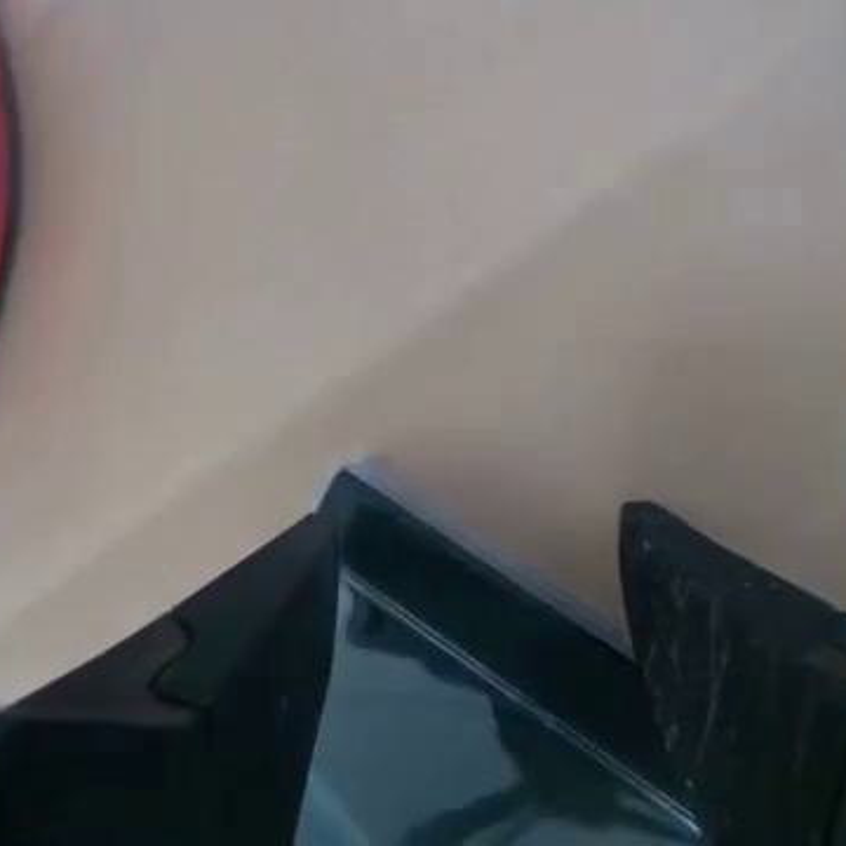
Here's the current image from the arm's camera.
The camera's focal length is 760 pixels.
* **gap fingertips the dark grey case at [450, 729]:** 3.1 centimeters
